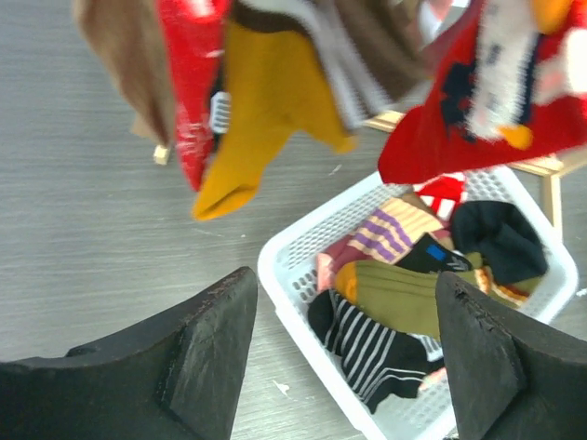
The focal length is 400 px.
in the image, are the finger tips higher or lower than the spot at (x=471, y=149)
lower
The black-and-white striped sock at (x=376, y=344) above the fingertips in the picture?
no
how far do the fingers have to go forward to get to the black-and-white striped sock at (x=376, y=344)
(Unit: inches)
4.1 in
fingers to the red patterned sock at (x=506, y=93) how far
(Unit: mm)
81 mm
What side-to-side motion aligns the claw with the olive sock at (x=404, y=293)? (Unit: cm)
right 6.3 cm
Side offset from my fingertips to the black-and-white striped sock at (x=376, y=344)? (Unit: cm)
right 3.0 cm
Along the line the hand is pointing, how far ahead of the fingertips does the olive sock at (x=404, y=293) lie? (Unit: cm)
15.7 cm
